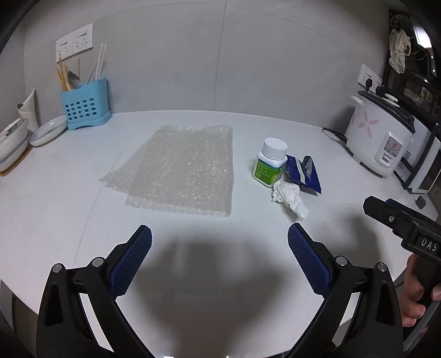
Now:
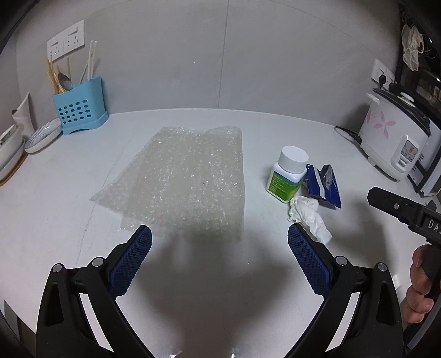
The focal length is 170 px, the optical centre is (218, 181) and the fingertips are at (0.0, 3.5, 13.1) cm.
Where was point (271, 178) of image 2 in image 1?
[256, 165]
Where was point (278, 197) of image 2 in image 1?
[263, 182]
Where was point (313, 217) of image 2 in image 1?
[293, 197]
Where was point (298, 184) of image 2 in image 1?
[280, 170]
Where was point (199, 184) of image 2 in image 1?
[194, 170]
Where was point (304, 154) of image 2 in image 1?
[284, 144]
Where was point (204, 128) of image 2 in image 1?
[200, 127]
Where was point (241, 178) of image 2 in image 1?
[230, 165]
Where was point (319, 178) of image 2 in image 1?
[300, 167]
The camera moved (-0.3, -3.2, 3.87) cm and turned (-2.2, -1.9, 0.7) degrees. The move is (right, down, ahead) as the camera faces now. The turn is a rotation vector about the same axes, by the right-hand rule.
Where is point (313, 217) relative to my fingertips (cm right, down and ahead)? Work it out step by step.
Same point in image 1: (293, 197)
Lens distortion: too large to triangulate
Depth by eye ≈ 18.0 cm
Right of the camera ≈ 11.5 cm
Down from the camera ≈ 4.4 cm
Offset = (right, down, depth) - fingertips = (11.5, 4.4, 18.0) - (0.0, 3.5, 13.1) = (11.5, 0.9, 4.9) cm
Would closing now pinch that exact spot? no
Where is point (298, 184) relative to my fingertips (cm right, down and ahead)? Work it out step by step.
Same point in image 1: (280, 170)
Lens distortion: small
Corrected for the turn = (280, 170) rotated by (2.2, 1.9, -0.7) degrees = (287, 162)
Disparity in y = 162 - 184 = -22 px
Pixels from centre = 162 - 181 = -19 px
Depth = (focal length × move down - pixels from centre × move ahead) / disparity = (170 × (-3.2) - (-19) × 3.87) / (-22) = (-544 - (-73.53)) / (-22) = -470.47 / (-22) = 21.4 cm
Right of the camera ≈ 11.0 cm
Down from the camera ≈ 0.5 cm
Offset = (right, down, depth) - fingertips = (11.0, 0.5, 21.4) - (0.0, 3.5, 13.1) = (11.0, -3.0, 8.3) cm
Would closing now pinch that exact spot? no
